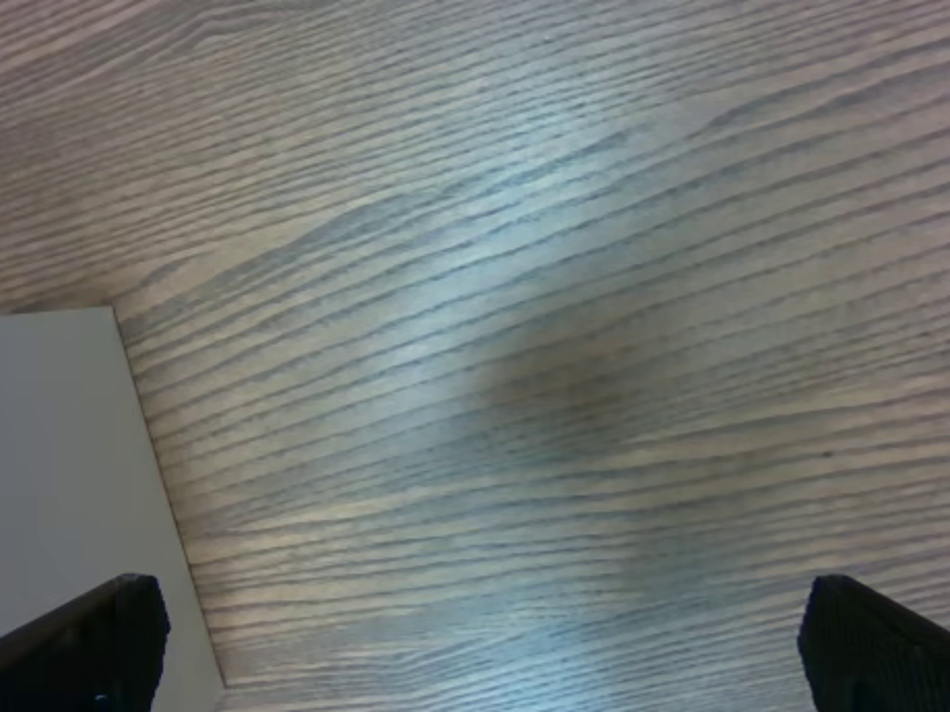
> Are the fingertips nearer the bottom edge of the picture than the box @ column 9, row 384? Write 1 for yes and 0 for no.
1.
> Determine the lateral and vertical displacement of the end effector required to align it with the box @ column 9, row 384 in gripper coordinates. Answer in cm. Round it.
It's 16 centimeters left and 3 centimeters down in the gripper's frame.
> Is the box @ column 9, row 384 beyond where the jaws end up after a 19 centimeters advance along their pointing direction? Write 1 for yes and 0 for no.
0
